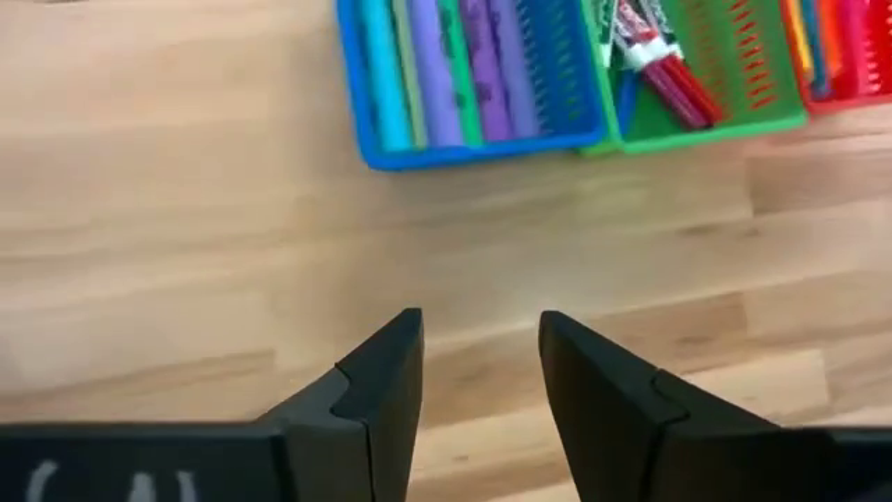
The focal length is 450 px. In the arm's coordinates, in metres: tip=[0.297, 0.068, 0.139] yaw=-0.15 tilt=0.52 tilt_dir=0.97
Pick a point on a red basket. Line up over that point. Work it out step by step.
Red basket: pixel (843, 99)
Going straight down, the gripper lands at: (407, 319)
Gap right in the picture ≈ 0.275 m
Gap up in the picture ≈ 0.137 m
Picture right, in the arm's axes = (cos(yaw), sin(yaw)) = (cos(-0.15), sin(-0.15)) = (0.989, -0.149)
Picture up, in the arm's axes = (-sin(yaw), cos(yaw)) = (0.149, 0.989)
Move = gap right × picture right + gap up × picture up = 0.275 × (0.989, -0.149) + 0.137 × (0.149, 0.989) = (0.292, 0.095) m
New position = tip + move = (0.297, 0.068) + (0.292, 0.095) = (0.589, 0.163) m
Length of the move = √(0.292² + 0.095²) = 0.307 m
Lined up before the move (within 0.02 m)? 0.307 ≥ 0.02, so no
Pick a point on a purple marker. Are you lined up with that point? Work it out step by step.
Purple marker: pixel (488, 98)
Going straight down, the gripper lands at: (407, 319)
Gap right in the picture ≈ 0.039 m
Gap up in the picture ≈ 0.116 m
Picture right, in the arm's axes = (cos(yaw), sin(yaw)) = (cos(-0.15), sin(-0.15)) = (0.989, -0.149)
Picture up, in the arm's axes = (-sin(yaw), cos(yaw)) = (0.149, 0.989)
Move = gap right × picture right + gap up × picture up = 0.039 × (0.989, -0.149) + 0.116 × (0.149, 0.989) = (0.056, 0.109) m
New position = tip + move = (0.297, 0.068) + (0.056, 0.109) = (0.353, 0.177) m
Length of the move = √(0.056² + 0.109²) = 0.123 m
Lined up (within 0.02 m)? 0.123 ≥ 0.02, so no
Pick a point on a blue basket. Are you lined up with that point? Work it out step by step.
Blue basket: pixel (552, 23)
Going straight down, the gripper lands at: (407, 319)
Gap right in the picture ≈ 0.066 m
Gap up in the picture ≈ 0.150 m
Picture right, in the arm's axes = (cos(yaw), sin(yaw)) = (cos(-0.15), sin(-0.15)) = (0.989, -0.149)
Picture up, in the arm's axes = (-sin(yaw), cos(yaw)) = (0.149, 0.989)
Move = gap right × picture right + gap up × picture up = 0.066 × (0.989, -0.149) + 0.150 × (0.149, 0.989) = (0.088, 0.139) m
New position = tip + move = (0.297, 0.068) + (0.088, 0.139) = (0.385, 0.207) m
Length of the move = √(0.088² + 0.139²) = 0.165 m
Lined up (within 0.02 m)? 0.165 ≥ 0.02, so no
